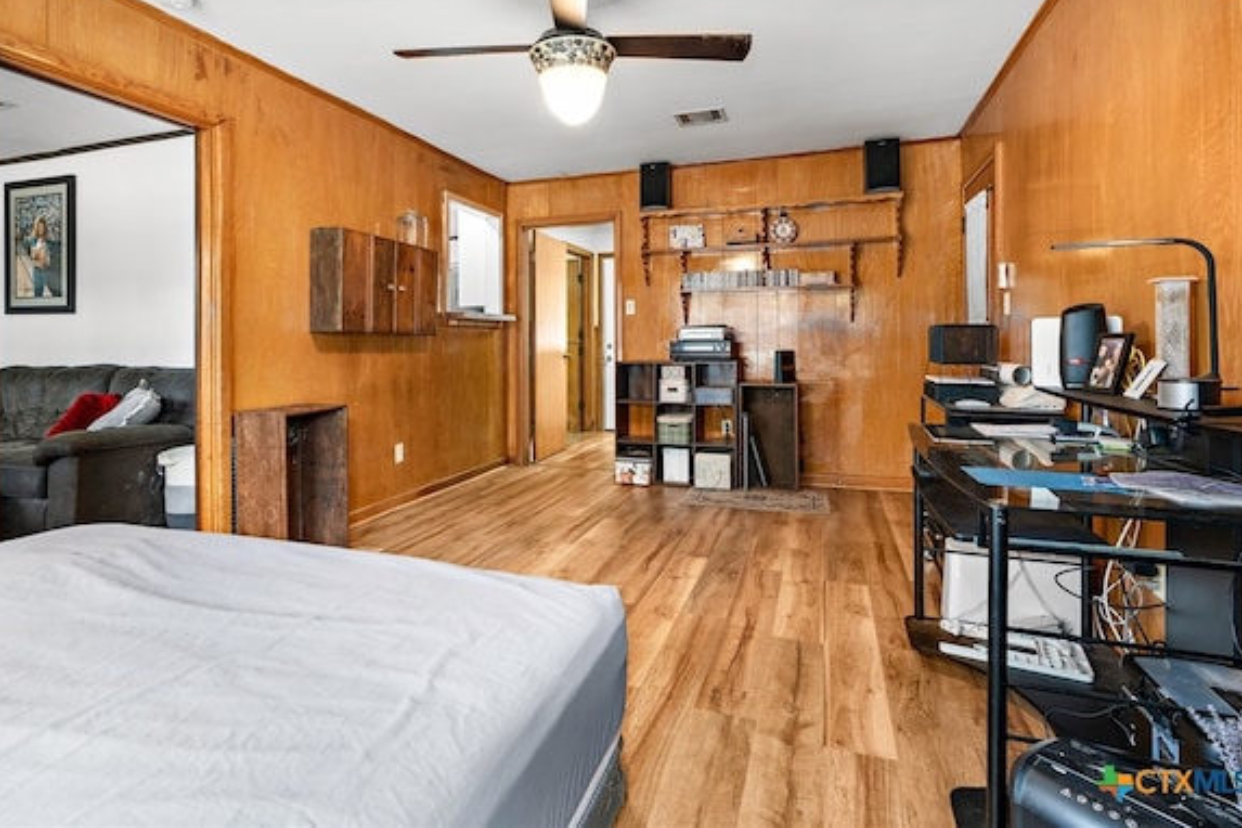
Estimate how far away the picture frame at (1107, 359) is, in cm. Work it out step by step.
Endpoints: (1120, 332), (1101, 391)
Physical size: about 17.2 cm
Size in pixels = sqrt((1120 - 1101)^2 + (391 - 332)^2) = 62 px
Focal length: about 650 px
Distance from the camera = focal length * physical size / size in pixels = 650 * 17.2 / 62 = 180.3 cm
